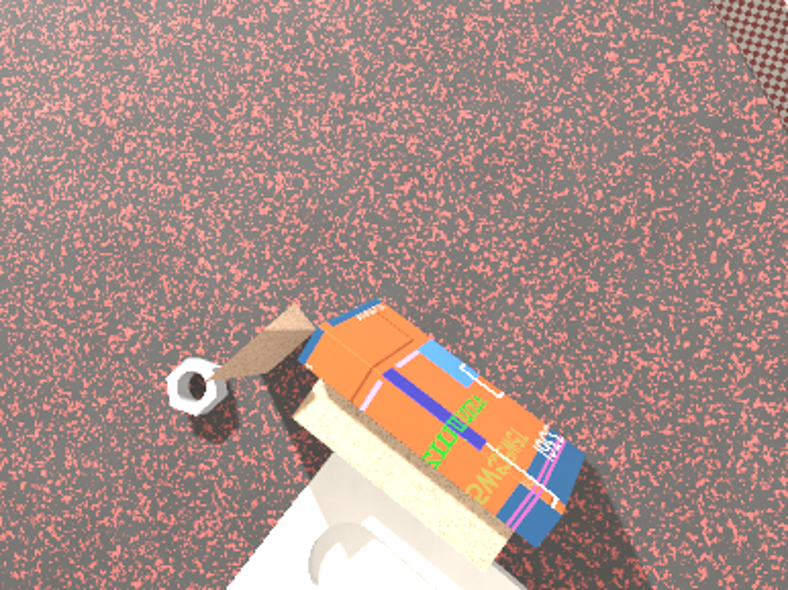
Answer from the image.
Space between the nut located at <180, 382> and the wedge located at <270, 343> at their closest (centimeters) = 2 centimeters
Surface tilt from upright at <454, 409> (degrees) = 16 degrees
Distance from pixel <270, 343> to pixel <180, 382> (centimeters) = 9 centimeters
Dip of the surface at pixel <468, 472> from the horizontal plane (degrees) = 16 degrees
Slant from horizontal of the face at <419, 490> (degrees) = 0 degrees
